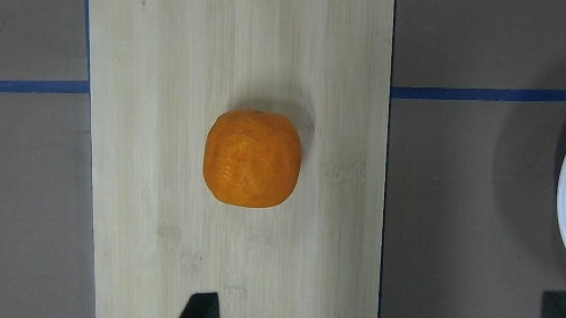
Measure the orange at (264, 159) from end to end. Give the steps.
Real span ≈ 7.0 cm
Endpoints: (205, 153), (300, 164)
Span in the image = √((300 - 205)² + (164 - 153)²) = 96 px
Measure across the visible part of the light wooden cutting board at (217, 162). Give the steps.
Real span ≈ 24.4 cm
Endpoints: (92, 160), (384, 165)
Span in the image = √((384 - 92)² + (165 - 160)²) = 292 px
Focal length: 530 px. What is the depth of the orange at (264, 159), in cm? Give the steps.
Distance = focal length × real span / span in the image = 530 × 7.0 / 96 = 38.6 cm
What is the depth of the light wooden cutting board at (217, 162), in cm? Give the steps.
Distance = focal length × real span / span in the image = 530 × 24.4 / 292 = 44.3 cm
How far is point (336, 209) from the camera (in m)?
0.45
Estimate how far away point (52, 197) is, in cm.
44.9
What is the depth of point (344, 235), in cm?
45.6
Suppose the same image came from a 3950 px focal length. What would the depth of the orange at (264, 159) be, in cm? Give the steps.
Distance = focal length × real span / span in the image = 3950 × 7.0 / 96 = 288.0 cm
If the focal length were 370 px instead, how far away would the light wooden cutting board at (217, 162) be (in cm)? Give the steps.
Distance = focal length × real span / span in the image = 370 × 24.4 / 292 = 30.9 cm
